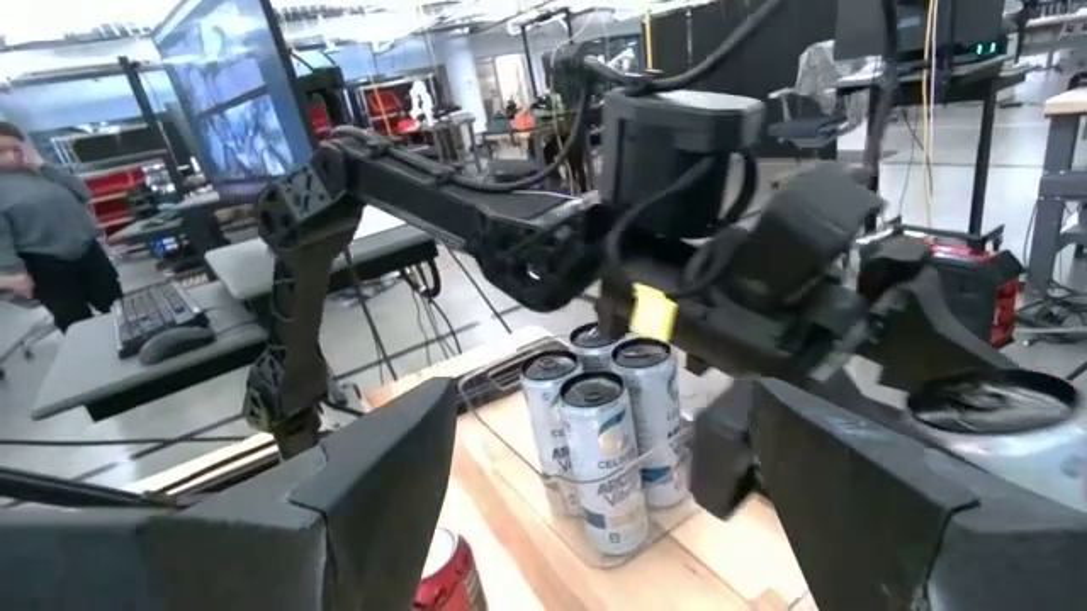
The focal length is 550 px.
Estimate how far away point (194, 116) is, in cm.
144.6
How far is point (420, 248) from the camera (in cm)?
124.4
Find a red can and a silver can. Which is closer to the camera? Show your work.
Red can: at (450, 588), depth ~ 35.6 cm
Silver can: at (595, 408), depth ~ 43.1 cm
Compare the depths: 35.6 < 43.1
Answer: red can
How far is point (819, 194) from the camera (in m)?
0.23
